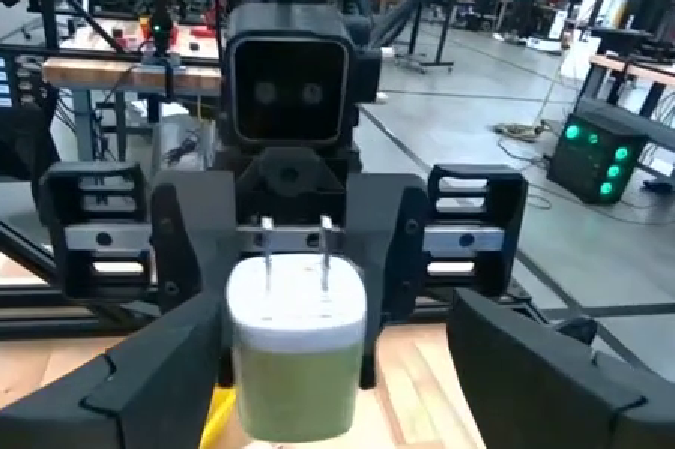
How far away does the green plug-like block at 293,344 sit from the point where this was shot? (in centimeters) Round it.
approximately 10cm
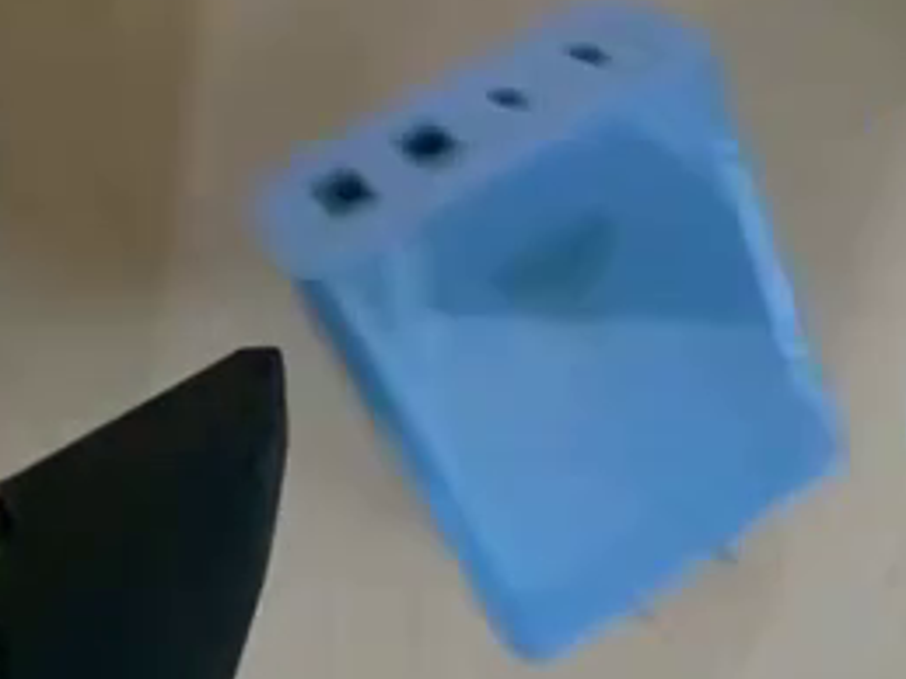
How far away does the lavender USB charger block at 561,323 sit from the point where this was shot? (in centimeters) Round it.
approximately 11cm
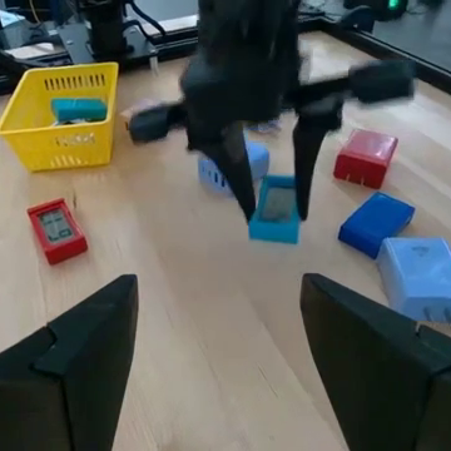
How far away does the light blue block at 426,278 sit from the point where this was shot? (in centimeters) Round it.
approximately 27cm
